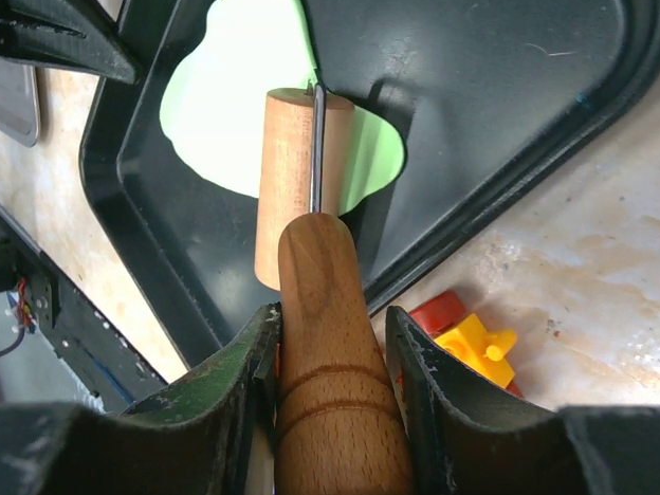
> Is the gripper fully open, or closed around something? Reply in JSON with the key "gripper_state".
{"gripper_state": "closed around something"}
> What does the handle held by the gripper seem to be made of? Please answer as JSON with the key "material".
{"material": "wood"}
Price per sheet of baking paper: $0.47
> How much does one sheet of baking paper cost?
One sheet of baking paper costs $0.47.
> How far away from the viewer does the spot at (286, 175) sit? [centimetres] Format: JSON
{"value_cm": 21.0}
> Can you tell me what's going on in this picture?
A robot gripper holds a wooden-handled roller over a flattened piece of pale green, dough-like material in a dark tray, with some red and yellow plastic pieces lying nearby.
